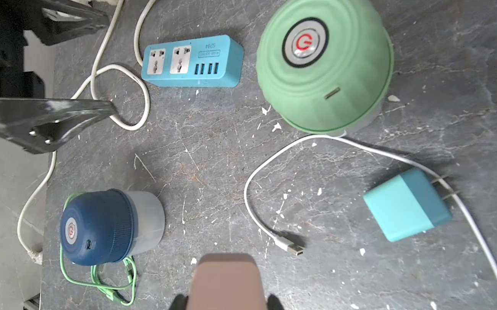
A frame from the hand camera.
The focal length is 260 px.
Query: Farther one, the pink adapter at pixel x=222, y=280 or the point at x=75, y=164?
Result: That's the point at x=75, y=164.
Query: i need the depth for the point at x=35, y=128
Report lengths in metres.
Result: Close to 0.215 meters.
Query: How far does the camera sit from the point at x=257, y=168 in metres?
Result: I'd estimate 0.302 meters.
